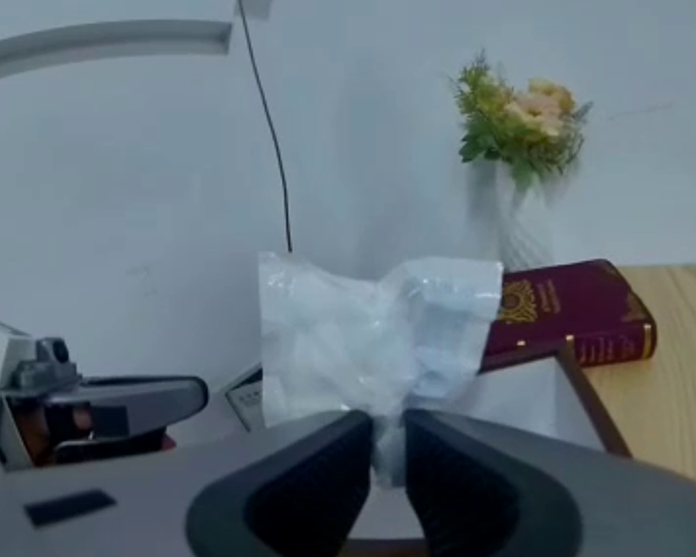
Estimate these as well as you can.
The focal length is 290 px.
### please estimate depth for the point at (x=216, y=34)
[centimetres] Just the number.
58.1

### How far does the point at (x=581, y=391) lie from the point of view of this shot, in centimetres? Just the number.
14.7

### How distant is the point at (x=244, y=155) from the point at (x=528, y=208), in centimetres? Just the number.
62.3

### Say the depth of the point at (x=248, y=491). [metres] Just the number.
0.056

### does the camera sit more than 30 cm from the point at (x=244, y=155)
yep

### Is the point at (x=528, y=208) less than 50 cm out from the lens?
yep

